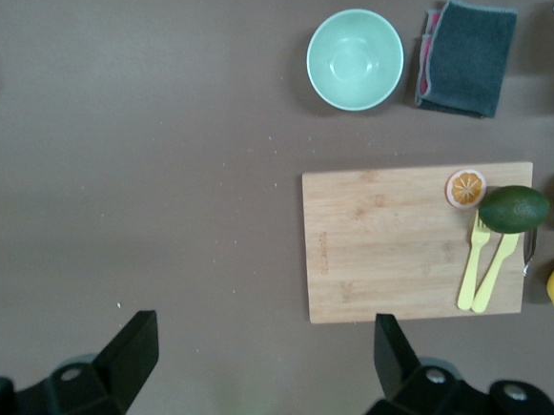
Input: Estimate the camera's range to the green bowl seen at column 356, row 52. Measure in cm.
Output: 49.1 cm
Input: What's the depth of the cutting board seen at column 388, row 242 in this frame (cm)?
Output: 54.5 cm
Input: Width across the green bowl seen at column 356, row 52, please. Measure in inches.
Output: 4.6 in
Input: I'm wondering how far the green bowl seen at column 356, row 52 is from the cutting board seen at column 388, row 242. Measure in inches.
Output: 10.7 in
